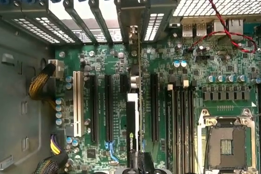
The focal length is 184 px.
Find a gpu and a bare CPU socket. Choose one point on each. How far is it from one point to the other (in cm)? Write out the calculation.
Gpu: pixel (135, 114), depth ≈ 18.3 cm
Bare CPU socket: pixel (226, 146), depth ≈ 24.3 cm
Offset across the image ≈ 13.6 cm
Depth offset = 24.3 − 18.3 = 6.0 cm
Distance = √(offset across the image² + depth offset²) = √(13.6² + 6.0²) = 14.9 cm
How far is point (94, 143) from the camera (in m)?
0.250
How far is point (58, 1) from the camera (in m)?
0.140
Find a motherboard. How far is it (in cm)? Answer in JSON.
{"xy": [117, 128], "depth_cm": 25.0}
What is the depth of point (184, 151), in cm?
24.5
